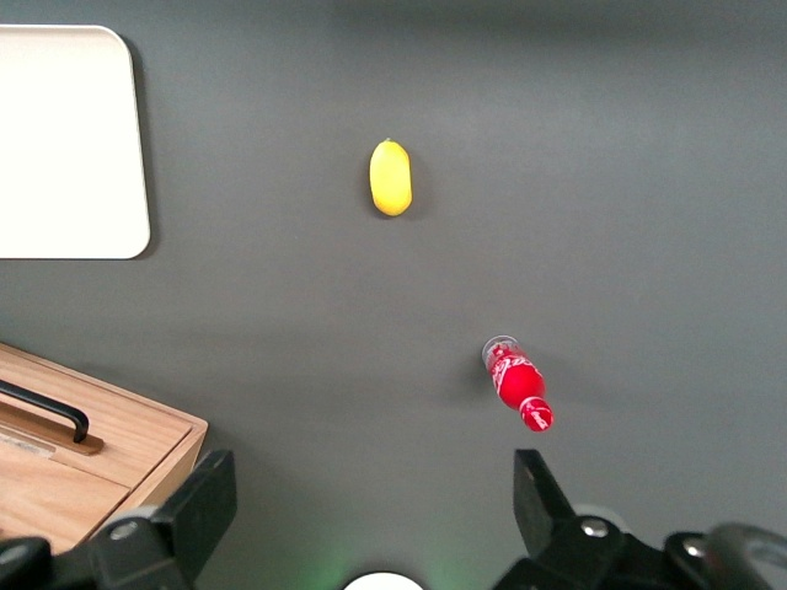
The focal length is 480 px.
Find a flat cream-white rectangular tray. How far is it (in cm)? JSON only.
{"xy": [62, 143], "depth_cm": 56.8}
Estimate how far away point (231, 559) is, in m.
0.689
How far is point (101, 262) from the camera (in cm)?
59.9
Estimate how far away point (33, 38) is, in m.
0.545
